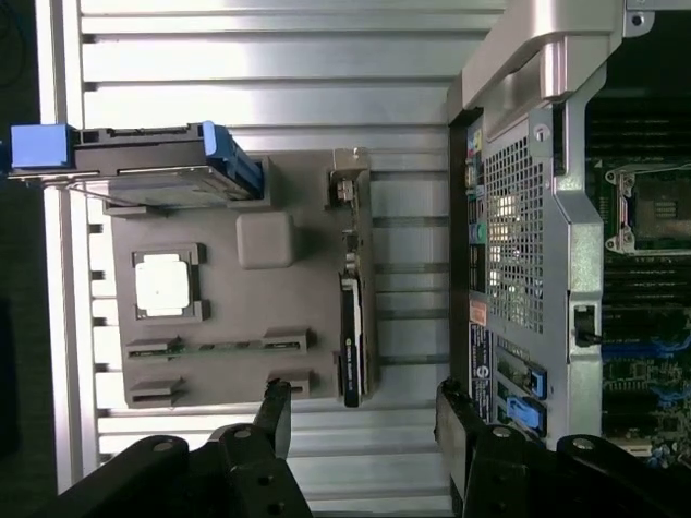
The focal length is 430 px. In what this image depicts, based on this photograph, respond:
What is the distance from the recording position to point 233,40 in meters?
0.363

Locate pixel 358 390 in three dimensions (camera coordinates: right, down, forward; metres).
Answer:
(0.009, 0.090, 0.293)

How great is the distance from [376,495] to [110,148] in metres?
0.341

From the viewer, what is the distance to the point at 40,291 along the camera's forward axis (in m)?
1.216

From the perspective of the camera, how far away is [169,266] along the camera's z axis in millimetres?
344

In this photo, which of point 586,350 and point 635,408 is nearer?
point 586,350

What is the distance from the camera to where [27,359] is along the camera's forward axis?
4.002 ft

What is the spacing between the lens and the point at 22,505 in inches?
48.43

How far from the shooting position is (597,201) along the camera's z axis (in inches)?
13.84

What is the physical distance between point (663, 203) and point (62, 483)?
0.566m

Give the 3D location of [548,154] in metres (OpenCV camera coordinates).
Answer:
(0.103, -0.053, 0.216)

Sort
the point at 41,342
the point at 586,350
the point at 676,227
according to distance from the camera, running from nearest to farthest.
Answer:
the point at 586,350 < the point at 676,227 < the point at 41,342

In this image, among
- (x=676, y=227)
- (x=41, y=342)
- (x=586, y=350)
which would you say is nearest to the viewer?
(x=586, y=350)

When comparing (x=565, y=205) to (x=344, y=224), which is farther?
(x=344, y=224)

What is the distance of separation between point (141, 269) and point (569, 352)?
30.8cm

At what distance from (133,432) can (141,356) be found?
0.282 ft

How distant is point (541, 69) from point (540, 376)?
0.158 meters

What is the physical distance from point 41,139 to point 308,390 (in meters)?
0.242

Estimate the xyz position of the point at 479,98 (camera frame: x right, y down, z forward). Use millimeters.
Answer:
(91, -109, 292)

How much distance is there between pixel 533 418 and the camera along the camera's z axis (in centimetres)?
23.3

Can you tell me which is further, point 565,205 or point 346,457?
point 346,457

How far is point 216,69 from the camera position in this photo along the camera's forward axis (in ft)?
1.193

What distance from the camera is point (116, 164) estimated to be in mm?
210
